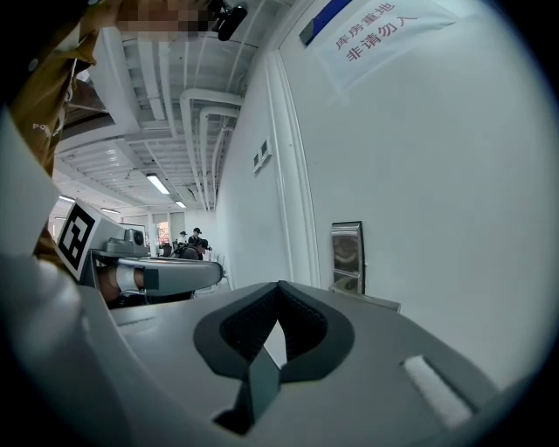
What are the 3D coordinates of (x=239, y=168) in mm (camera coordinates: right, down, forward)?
(-312, -410, 982)

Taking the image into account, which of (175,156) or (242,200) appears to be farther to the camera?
(175,156)

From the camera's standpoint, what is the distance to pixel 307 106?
0.302 meters

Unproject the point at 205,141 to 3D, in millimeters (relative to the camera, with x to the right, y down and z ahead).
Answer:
(-860, -913, 1302)

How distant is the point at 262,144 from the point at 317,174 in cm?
38.9

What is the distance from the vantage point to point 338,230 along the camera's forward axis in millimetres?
261

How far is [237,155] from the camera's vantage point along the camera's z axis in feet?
3.462

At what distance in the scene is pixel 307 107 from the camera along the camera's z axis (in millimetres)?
302

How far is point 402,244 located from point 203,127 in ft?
5.373

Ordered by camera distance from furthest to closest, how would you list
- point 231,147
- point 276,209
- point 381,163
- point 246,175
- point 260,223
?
point 231,147
point 246,175
point 260,223
point 276,209
point 381,163

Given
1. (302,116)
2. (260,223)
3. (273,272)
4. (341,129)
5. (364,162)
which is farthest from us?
(260,223)

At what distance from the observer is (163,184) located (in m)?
2.230

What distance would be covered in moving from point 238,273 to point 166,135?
6.015 ft

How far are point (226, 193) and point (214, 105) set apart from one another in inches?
41.96

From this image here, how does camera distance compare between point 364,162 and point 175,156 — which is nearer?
point 364,162

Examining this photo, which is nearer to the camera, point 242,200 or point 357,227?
point 357,227

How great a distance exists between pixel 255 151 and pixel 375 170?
0.612 meters

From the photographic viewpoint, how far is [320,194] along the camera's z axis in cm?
30.7

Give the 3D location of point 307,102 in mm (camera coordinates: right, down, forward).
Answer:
(77, -332, 299)

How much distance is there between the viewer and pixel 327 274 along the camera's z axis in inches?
11.95

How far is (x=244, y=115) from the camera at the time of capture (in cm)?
83.2

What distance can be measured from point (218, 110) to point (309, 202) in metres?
1.272

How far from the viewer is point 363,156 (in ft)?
0.659
